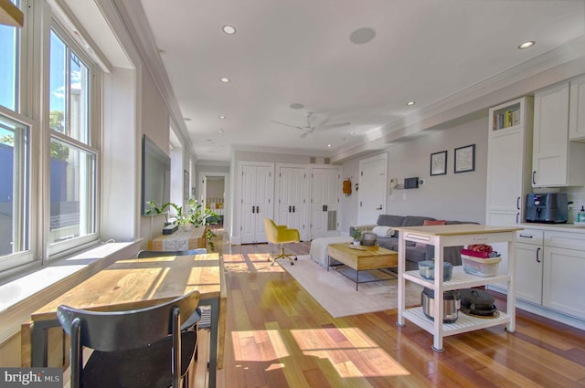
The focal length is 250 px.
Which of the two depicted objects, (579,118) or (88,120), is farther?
(579,118)

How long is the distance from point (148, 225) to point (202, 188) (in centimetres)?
737

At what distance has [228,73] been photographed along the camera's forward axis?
3.00 meters

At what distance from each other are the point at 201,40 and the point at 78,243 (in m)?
2.02

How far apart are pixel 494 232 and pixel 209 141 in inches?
241

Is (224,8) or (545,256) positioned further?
(545,256)

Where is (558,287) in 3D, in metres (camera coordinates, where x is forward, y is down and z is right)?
(2.43, 0.91, 2.59)

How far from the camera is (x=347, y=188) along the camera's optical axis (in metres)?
7.09

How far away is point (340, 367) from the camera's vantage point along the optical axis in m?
1.78

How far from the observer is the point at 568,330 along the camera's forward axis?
7.55ft

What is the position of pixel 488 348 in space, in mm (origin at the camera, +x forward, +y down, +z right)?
(2010, 1239, 1572)

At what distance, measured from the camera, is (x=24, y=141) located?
1.30 m

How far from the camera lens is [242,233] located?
661cm

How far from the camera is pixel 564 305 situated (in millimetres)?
2393

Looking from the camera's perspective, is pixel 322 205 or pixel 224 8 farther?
pixel 322 205

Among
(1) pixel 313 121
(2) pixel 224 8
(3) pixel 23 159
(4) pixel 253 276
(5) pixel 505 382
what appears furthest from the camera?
(1) pixel 313 121

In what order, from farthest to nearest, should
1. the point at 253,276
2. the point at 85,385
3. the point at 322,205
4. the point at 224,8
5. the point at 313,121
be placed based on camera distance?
the point at 322,205 > the point at 313,121 > the point at 253,276 > the point at 224,8 > the point at 85,385

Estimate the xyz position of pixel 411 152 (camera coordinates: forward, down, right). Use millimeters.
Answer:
(4988, -837, 2374)

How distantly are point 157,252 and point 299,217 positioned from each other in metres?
5.34

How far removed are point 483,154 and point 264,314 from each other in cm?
371

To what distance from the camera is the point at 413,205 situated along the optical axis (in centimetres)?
490

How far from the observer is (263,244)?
6.60 meters

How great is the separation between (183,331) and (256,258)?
362cm
